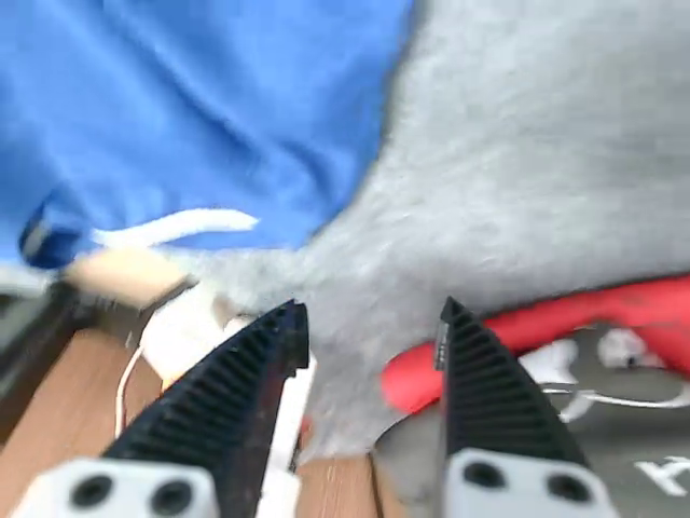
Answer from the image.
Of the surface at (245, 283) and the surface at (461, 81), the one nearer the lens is the surface at (461, 81).
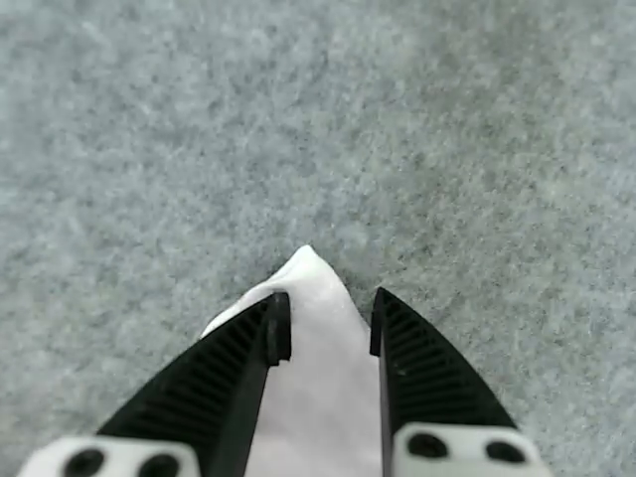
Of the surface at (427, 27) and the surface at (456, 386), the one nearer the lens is the surface at (456, 386).
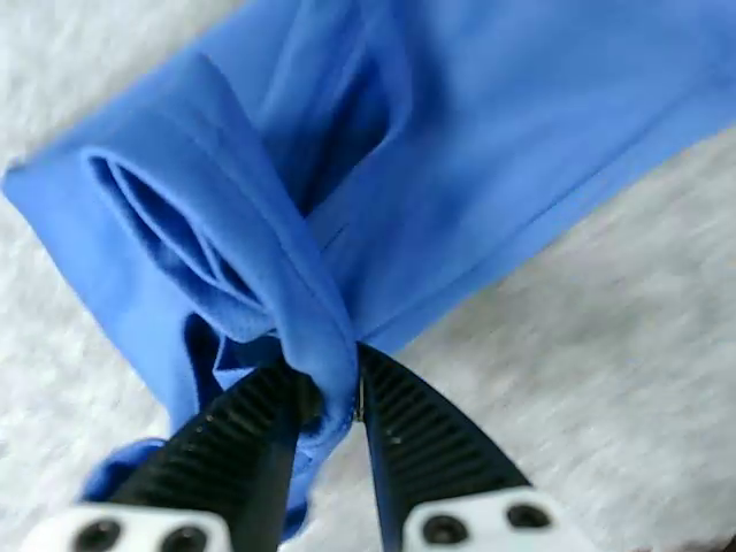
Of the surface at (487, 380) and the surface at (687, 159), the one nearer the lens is the surface at (687, 159).
